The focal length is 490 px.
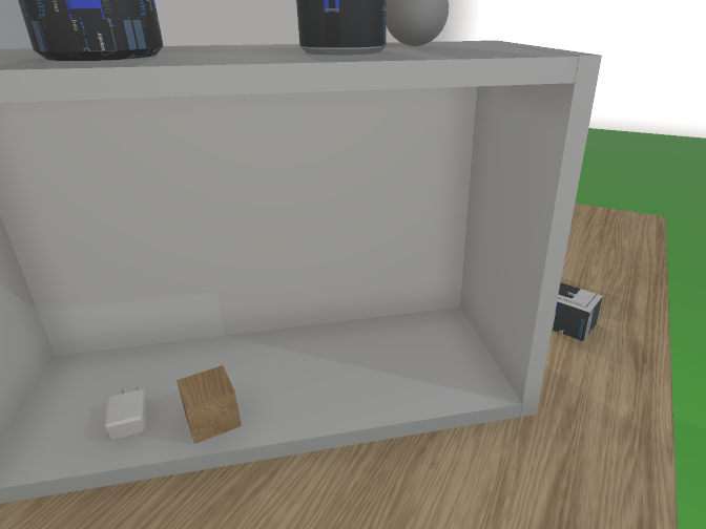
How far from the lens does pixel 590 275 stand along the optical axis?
73.3cm

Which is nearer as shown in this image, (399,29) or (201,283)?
(399,29)

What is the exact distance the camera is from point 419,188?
55.3 cm

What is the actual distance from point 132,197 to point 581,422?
50.1 cm

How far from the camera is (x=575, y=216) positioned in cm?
94.1

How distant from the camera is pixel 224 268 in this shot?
563mm

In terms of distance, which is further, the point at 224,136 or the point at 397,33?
the point at 224,136

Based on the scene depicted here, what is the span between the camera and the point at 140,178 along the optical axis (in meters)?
0.51

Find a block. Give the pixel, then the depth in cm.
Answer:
[209,403], 44.4 cm

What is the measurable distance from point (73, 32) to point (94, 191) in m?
0.21

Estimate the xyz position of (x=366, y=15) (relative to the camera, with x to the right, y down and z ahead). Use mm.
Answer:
(10, -175, 347)

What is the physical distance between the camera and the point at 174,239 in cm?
54.0

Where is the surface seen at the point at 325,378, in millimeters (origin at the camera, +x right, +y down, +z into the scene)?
(-29, 120, 525)

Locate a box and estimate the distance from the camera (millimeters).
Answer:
[576,312], 580 millimeters

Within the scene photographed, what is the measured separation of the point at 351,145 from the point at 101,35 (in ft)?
0.83

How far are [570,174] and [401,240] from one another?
240 mm

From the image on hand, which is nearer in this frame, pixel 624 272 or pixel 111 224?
pixel 111 224

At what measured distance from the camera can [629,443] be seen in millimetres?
448

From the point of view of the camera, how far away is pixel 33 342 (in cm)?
53.8
